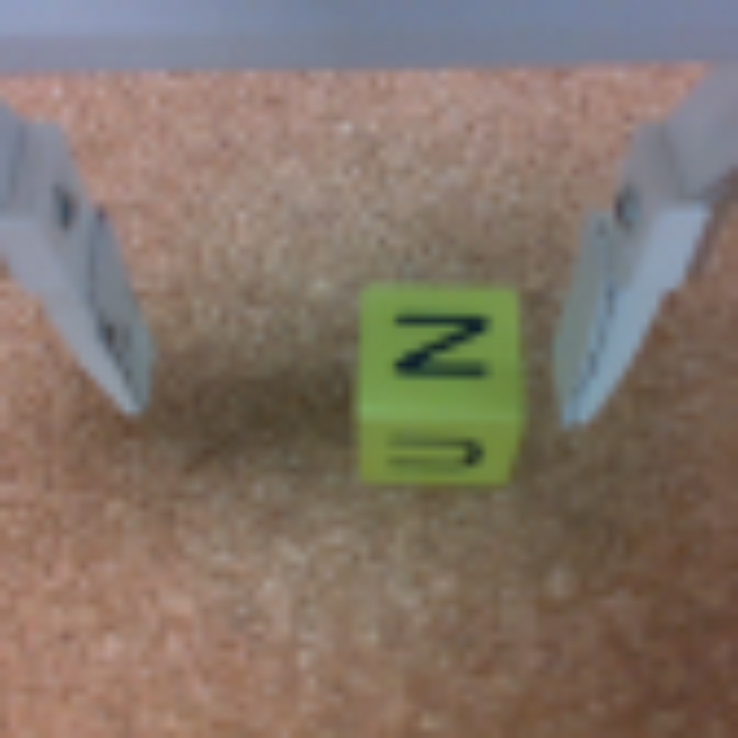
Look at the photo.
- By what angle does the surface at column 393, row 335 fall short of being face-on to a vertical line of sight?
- 1°
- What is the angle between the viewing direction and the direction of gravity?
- 32°
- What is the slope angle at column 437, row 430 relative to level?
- 89°
